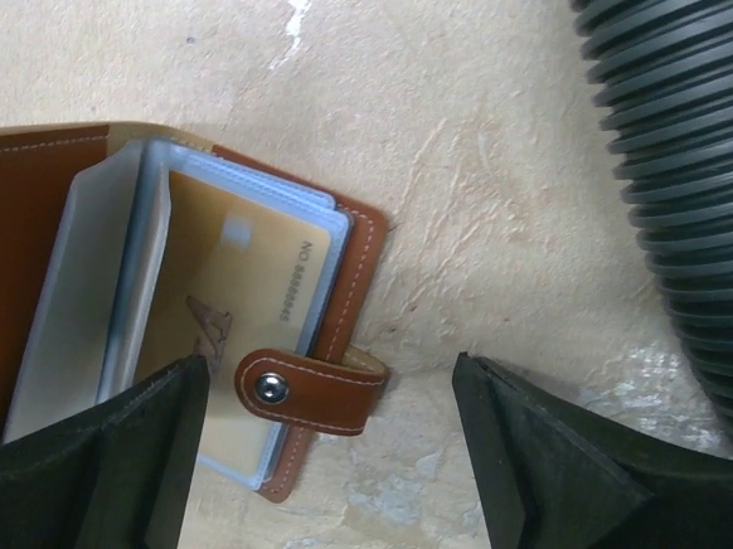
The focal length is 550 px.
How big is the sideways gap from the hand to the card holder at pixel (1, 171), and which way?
0.065 m left
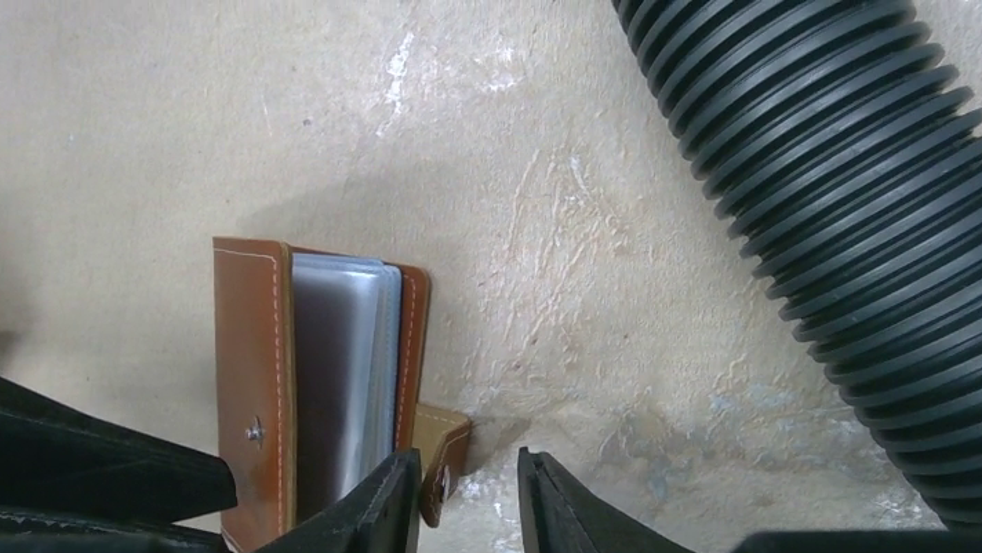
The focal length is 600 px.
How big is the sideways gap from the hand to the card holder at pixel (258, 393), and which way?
0.058 m left
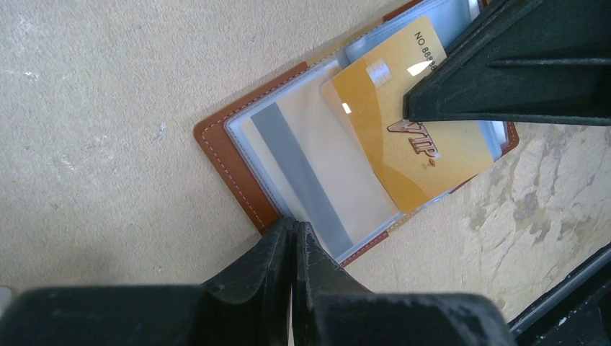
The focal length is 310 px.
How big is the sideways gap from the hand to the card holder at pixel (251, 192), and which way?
0.019 m left
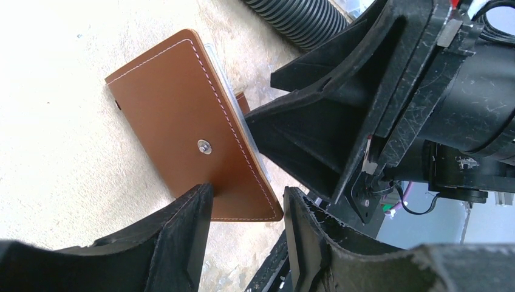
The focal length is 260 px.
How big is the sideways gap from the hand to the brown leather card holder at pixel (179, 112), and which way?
0.034 m left
